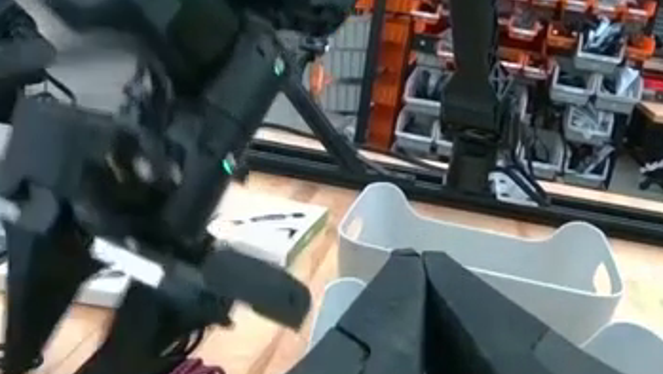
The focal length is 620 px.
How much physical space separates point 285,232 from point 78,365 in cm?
22.3

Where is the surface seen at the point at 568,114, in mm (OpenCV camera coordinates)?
(793, -241, 2016)

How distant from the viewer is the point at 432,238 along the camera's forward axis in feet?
1.628

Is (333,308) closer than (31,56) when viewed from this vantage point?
Yes

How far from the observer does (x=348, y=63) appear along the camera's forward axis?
255.7 centimetres

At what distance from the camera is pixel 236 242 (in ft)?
1.776

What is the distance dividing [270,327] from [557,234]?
0.777 feet

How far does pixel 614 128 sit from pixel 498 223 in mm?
1581

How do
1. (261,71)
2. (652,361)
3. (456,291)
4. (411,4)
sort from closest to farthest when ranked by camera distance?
(456,291) < (261,71) < (652,361) < (411,4)

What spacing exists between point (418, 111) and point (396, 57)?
259 mm

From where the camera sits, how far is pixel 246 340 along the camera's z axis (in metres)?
0.425

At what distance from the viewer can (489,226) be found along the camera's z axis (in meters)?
0.668

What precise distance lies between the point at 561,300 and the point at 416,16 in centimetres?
200.1

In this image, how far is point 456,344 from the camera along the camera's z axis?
0.076m

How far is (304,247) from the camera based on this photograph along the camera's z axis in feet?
1.850

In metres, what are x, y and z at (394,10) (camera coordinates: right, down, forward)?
(0.241, -0.675, 2.326)

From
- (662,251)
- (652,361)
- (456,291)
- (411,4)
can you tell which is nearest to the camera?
(456,291)

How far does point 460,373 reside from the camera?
76 mm

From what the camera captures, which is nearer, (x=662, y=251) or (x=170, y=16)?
(x=170, y=16)

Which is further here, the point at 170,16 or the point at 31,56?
the point at 31,56

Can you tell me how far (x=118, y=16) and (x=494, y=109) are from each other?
491 mm

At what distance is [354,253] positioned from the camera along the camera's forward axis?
1.308 feet

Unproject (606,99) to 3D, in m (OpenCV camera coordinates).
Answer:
(0.888, -0.282, 1.938)
